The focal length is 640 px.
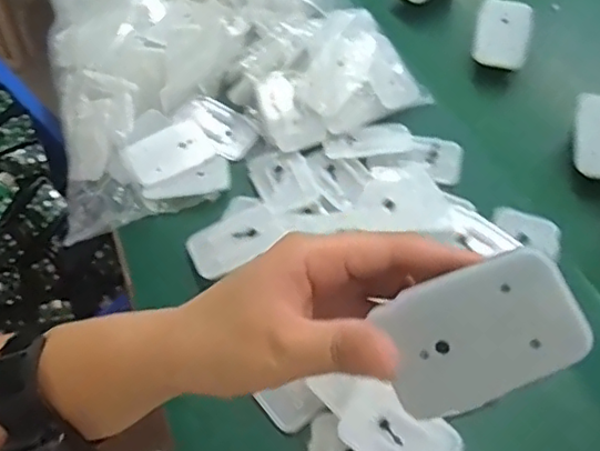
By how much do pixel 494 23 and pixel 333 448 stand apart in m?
0.380

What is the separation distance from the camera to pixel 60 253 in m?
0.641

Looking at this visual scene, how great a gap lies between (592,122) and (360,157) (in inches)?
6.81

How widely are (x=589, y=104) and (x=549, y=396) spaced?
0.219 m

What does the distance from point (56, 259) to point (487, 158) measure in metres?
0.428

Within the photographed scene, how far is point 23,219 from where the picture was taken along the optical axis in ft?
2.106

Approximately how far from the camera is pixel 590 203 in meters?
0.496

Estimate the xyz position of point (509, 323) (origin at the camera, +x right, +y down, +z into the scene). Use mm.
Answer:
(72, 33, 231)

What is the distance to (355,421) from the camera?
0.380m

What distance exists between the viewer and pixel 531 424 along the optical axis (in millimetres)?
430

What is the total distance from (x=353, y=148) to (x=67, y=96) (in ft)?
0.805

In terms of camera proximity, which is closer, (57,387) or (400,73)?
(57,387)

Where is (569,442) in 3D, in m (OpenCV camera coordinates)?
(0.165, 0.132, 0.419)

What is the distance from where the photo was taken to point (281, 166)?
504mm

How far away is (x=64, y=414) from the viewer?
29.2cm

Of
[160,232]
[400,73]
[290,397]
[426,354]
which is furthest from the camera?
[400,73]

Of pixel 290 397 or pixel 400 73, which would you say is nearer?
pixel 290 397

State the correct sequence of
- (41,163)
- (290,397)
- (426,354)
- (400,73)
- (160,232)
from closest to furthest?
1. (426,354)
2. (290,397)
3. (160,232)
4. (400,73)
5. (41,163)

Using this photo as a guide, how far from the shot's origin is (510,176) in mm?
508

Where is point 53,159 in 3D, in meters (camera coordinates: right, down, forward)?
(-0.261, -0.070, 0.651)

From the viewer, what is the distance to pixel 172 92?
0.529 meters

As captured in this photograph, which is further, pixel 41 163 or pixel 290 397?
pixel 41 163

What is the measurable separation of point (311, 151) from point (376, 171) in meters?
0.059
